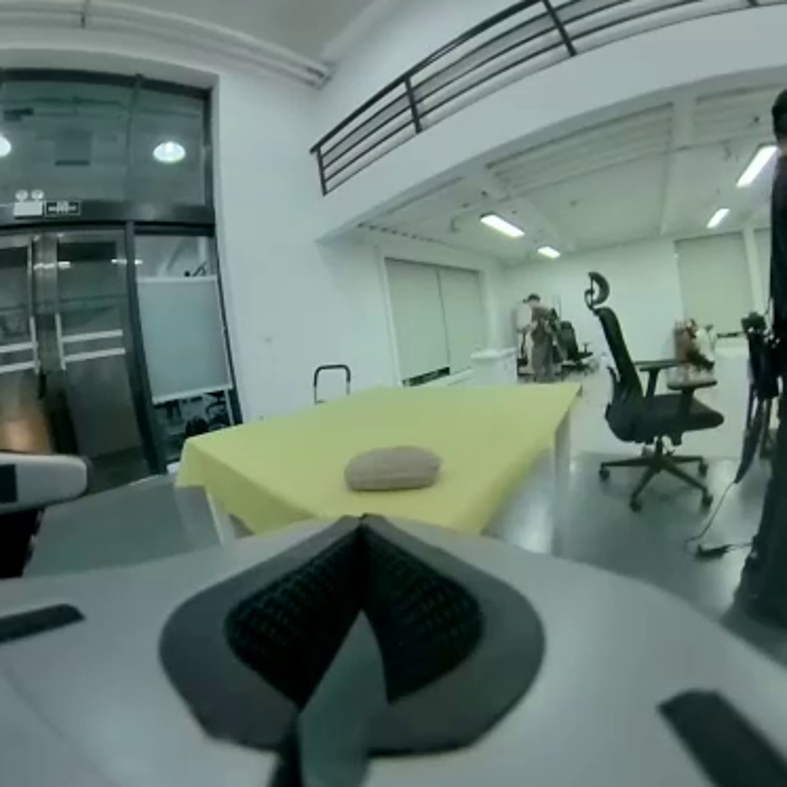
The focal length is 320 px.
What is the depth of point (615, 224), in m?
4.178
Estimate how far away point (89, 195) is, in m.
2.469
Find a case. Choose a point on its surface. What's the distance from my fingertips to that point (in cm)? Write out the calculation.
Where the fingertips would meet: at (342, 515), depth ≈ 10.7 cm
Case: at (393, 469), depth ≈ 51.8 cm
Ahead = object depth − fingertip depth = 51.8 − 10.7 = 41.1 cm
Right of the fingertips ≈ 6.0 cm
Down from the fingertips ≈ 12.1 cm
Distance = √(ahead² + right² + down²) = √(41.1² + 6.0² + 12.1²) = 43.3 cm
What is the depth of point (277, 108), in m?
3.504
